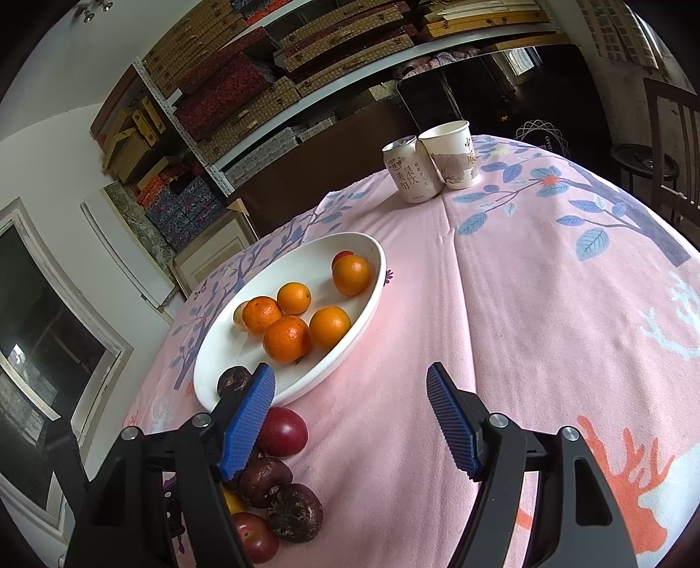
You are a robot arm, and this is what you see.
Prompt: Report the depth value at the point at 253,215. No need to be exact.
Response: 120cm

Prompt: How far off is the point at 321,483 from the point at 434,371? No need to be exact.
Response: 12cm

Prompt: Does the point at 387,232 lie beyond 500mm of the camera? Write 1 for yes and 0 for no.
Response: 0

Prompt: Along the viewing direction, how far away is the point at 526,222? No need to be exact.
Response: 21cm

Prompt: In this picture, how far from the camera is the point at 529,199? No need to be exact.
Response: 22cm

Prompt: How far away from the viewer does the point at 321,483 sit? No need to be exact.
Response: 15cm

